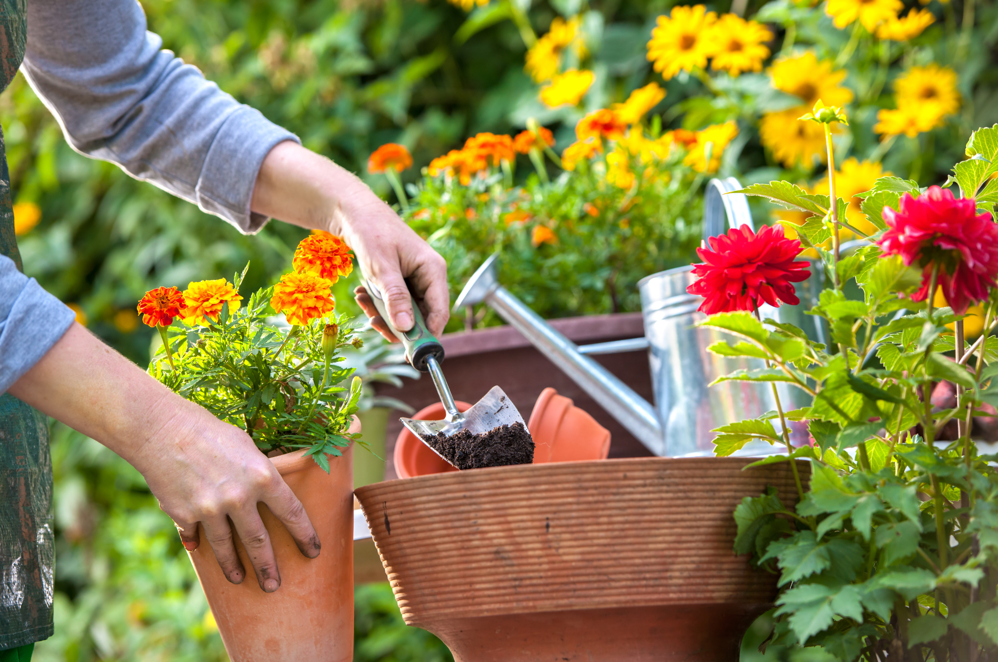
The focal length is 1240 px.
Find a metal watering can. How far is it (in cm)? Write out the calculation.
Pixel: (666, 351)
Opposite edges: (454, 309), (822, 339)
Size in the image = √((822 - 454)² + (339 - 309)²) = 369 px
True size ≈ 38.4 cm
Distance = focal length · true size / size in the image = 1240 · 38.4 / 369 = 129.0 cm
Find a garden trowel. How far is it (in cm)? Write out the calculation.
Pixel: (430, 363)
Opposite edges: (364, 279), (484, 433)
Size in the image = √((484 - 364)² + (433 - 279)²) = 195 px
True size ≈ 17.2 cm
Distance = focal length · true size / size in the image = 1240 · 17.2 / 195 = 109.4 cm
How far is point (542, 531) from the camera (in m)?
0.86
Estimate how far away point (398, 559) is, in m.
0.92
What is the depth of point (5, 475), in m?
0.99
